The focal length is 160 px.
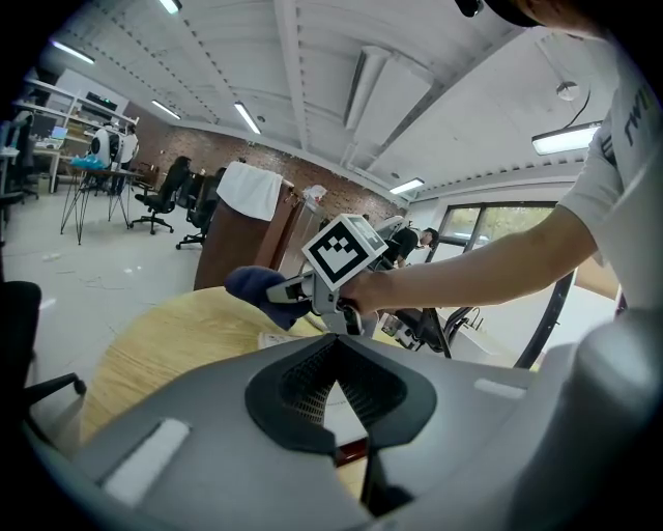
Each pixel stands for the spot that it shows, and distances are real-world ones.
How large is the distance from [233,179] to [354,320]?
0.866m

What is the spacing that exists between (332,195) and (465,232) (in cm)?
325.9

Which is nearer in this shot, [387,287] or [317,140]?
[387,287]

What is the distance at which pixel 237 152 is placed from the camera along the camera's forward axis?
3485 mm

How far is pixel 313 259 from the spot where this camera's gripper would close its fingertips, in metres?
0.096

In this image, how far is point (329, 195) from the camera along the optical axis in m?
4.031

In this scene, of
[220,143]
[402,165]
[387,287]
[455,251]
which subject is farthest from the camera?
[220,143]

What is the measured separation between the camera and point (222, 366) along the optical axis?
5.8 cm

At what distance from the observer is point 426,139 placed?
6.118 feet

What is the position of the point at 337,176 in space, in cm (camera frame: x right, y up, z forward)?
(10.3, 228.6, 396.3)

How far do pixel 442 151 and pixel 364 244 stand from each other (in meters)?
3.039

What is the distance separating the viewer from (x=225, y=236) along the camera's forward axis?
2.483 ft

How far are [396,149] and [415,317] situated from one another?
9.557 feet

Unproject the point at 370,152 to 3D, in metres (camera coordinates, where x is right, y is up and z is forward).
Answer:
(0.768, 2.241, 2.834)

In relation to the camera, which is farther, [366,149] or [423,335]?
[366,149]

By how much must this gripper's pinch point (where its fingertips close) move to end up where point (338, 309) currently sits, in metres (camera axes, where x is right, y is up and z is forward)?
(-0.002, -0.008, 0.081)

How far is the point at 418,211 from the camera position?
146.34 inches

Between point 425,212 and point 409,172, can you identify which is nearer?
point 409,172

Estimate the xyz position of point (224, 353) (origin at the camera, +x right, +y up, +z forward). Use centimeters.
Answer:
(-15.6, -13.3, 17.8)

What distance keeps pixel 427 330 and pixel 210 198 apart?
263.3 centimetres

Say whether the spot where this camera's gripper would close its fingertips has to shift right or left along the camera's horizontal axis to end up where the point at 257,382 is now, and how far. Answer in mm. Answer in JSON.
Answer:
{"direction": "left", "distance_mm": 40}

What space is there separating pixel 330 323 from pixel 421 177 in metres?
3.941

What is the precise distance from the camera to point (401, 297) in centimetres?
18.2

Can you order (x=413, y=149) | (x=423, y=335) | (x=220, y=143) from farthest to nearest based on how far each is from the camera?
(x=220, y=143) > (x=413, y=149) > (x=423, y=335)

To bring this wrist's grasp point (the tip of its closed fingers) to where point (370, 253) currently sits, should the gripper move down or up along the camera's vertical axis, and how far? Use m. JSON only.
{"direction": "up", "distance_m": 0.061}

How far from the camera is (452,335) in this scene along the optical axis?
105.8 centimetres

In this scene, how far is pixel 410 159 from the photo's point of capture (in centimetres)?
254.1
